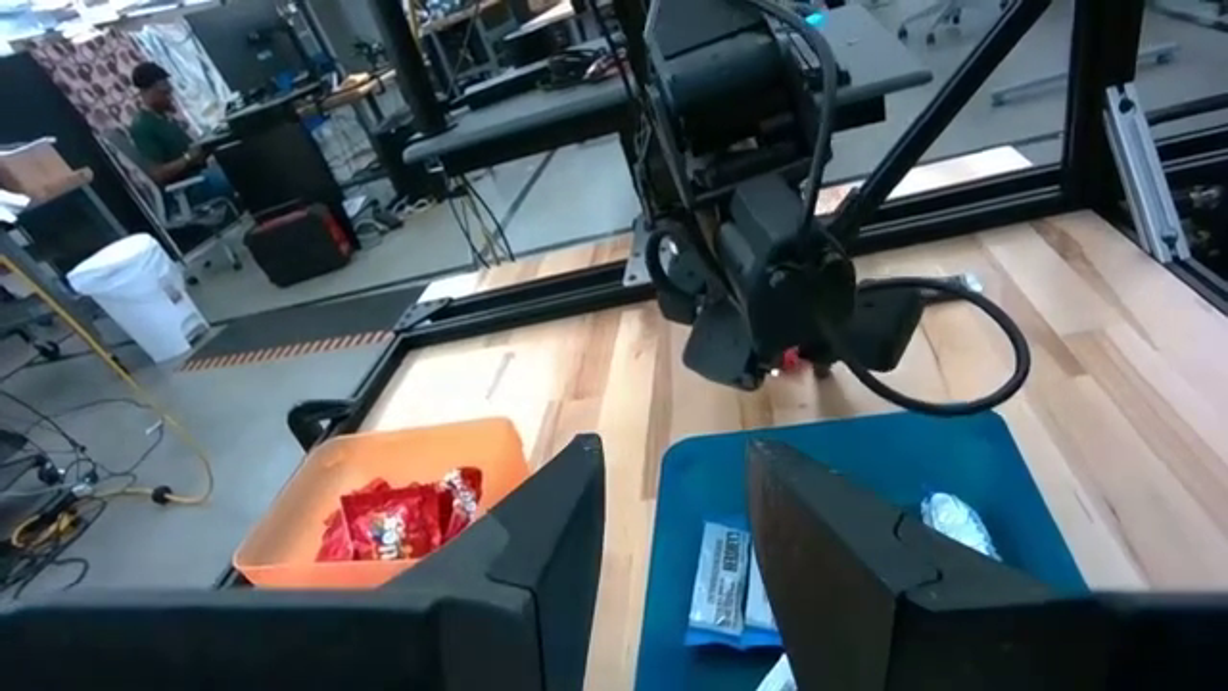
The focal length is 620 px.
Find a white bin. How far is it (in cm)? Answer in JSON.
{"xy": [129, 277], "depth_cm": 330.2}
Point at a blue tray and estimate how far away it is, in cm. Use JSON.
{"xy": [910, 453], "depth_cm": 35.5}
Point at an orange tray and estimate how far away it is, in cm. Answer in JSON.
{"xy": [407, 457], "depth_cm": 49.7}
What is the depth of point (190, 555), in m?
2.05
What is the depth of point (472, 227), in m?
1.27
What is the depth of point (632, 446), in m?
0.49
